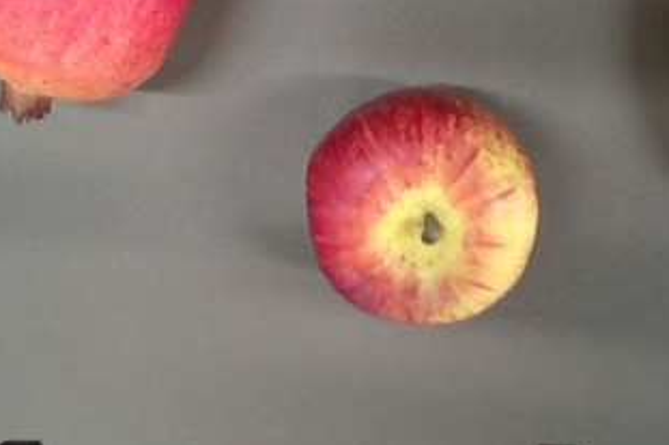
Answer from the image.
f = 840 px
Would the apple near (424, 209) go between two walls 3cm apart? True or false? false
